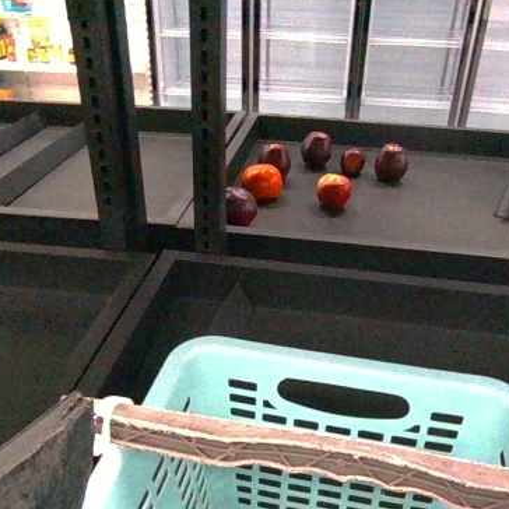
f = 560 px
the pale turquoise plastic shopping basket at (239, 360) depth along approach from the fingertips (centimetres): 30.3
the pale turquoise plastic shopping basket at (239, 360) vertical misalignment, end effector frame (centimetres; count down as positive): 21.6
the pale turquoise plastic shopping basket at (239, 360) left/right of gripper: left
